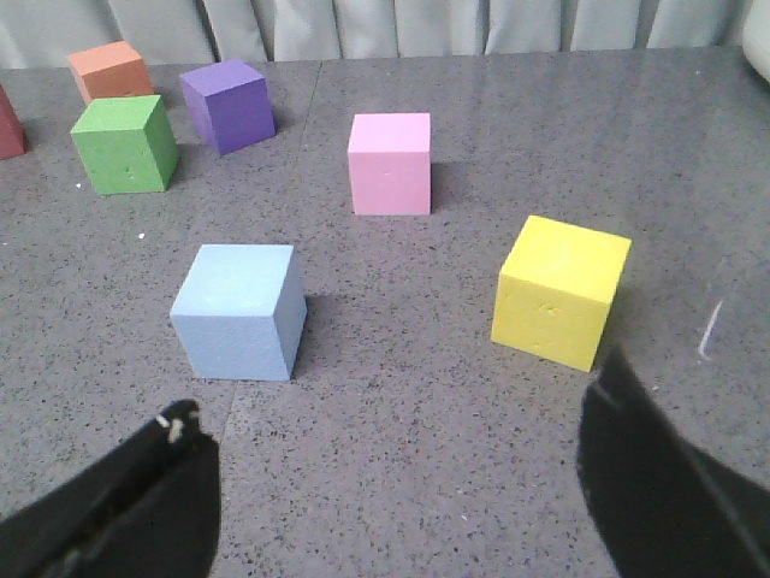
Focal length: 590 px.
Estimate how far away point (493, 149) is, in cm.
54.7
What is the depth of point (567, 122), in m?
0.58
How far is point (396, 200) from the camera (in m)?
0.47
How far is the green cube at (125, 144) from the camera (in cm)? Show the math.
Real size ≈ 8.0 cm
Endpoints: (77, 148), (174, 141)
Size in the image = √((174 - 77)² + (148 - 141)²) = 97 px
Depth = focal length · real size / size in the image = 590 · 8.0 / 97 = 48.7 cm
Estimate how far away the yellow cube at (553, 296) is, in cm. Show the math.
Real size ≈ 8.1 cm
Endpoints: (535, 353), (576, 226)
Size in the image = √((576 - 535)² + (353 - 226)²) = 133 px
Depth = focal length · real size / size in the image = 590 · 8.1 / 133 = 35.9 cm
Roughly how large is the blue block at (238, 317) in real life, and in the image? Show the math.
Real size ≈ 8.1 cm
Endpoints: (238, 246), (238, 378)
Size in the image = 378 - 246 = 132 px
